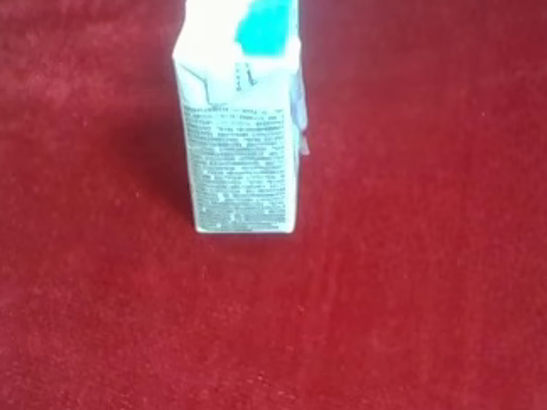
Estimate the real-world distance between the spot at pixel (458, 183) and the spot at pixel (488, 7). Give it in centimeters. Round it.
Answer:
11cm
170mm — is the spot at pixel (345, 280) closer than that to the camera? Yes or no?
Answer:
no
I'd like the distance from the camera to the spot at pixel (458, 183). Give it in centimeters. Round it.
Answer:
45cm
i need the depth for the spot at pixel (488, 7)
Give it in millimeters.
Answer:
509mm
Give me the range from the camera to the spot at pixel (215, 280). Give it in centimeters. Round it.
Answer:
42cm
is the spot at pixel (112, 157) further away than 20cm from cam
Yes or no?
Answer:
yes
